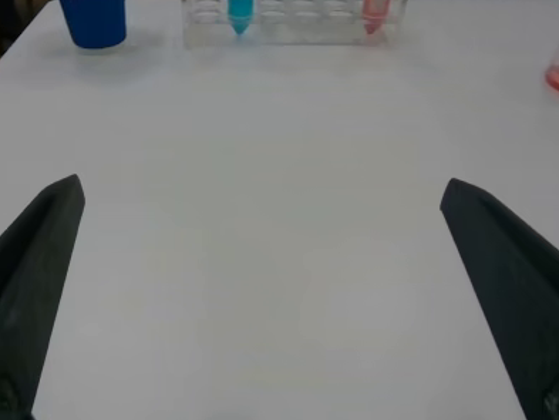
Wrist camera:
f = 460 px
Query: Quick one: the surface at (x=320, y=295) or the surface at (x=492, y=4), which is farther out from the camera? Answer in JSON.
Result: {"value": "surface at (x=492, y=4)"}
Query: I want to know how far the surface at (x=130, y=352) is from the camera. [meters] Answer in JSON.
Result: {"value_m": 0.235}
Query: Between the surface at (x=269, y=311) and the surface at (x=140, y=128), which is nearer the lens? Answer in JSON.
Result: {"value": "surface at (x=269, y=311)"}
